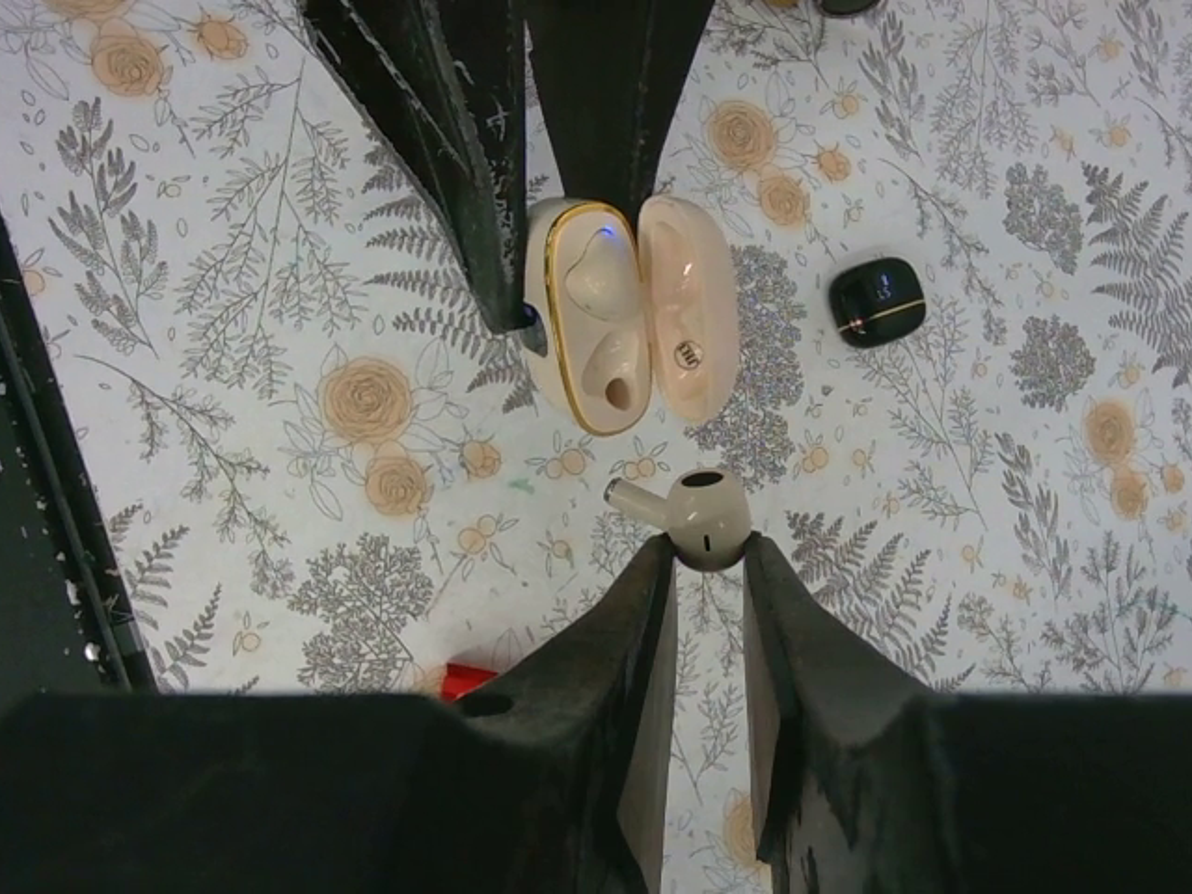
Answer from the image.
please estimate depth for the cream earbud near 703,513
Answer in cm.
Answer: About 14 centimeters
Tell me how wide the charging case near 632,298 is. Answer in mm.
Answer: About 43 millimeters
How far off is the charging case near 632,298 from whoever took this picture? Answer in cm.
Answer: About 18 centimeters
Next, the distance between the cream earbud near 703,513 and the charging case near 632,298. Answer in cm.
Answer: About 6 centimeters
